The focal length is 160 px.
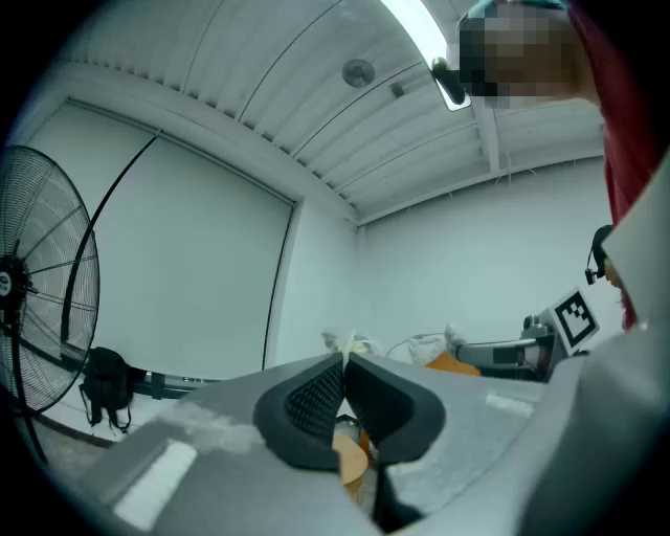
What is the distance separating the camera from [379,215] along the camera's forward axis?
2065mm

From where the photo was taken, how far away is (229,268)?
120.9cm

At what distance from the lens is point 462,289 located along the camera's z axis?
1.261m

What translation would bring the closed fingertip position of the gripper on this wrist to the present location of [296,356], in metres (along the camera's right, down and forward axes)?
(-0.369, 0.720, 1.184)

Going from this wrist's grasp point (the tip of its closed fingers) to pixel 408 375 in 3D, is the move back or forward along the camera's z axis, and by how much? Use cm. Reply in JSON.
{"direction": "back", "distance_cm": 4.0}

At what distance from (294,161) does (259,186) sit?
504 millimetres

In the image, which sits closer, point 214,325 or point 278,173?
point 214,325

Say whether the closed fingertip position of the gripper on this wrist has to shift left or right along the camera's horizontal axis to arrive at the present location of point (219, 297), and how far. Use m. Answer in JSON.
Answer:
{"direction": "left", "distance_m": 0.967}

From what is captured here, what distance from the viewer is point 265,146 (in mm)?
1322

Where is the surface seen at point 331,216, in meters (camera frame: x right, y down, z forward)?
(-0.075, -0.721, 2.020)

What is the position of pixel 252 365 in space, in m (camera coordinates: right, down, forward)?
(-0.743, 0.844, 1.174)

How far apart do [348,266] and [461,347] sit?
1907 millimetres

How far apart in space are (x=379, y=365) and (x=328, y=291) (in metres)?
1.655

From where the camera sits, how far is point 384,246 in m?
2.003

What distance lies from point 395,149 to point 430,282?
1.442m

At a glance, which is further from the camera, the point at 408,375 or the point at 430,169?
the point at 430,169

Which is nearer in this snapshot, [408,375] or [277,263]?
[408,375]

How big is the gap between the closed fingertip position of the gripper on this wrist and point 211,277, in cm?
141.6

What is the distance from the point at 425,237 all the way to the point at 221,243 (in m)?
2.083

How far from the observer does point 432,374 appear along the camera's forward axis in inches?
2.56

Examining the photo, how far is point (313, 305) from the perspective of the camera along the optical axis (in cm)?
154.9

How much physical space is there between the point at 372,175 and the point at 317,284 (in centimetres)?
143.3

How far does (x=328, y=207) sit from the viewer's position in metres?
2.006

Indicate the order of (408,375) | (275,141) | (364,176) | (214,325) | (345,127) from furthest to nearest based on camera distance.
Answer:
1. (364,176)
2. (275,141)
3. (345,127)
4. (214,325)
5. (408,375)

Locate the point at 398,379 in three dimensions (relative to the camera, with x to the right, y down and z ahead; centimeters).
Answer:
(3.1, 5.5, 6.7)

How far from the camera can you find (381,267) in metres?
1.944

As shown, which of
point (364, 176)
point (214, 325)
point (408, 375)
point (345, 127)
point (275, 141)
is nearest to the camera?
point (408, 375)
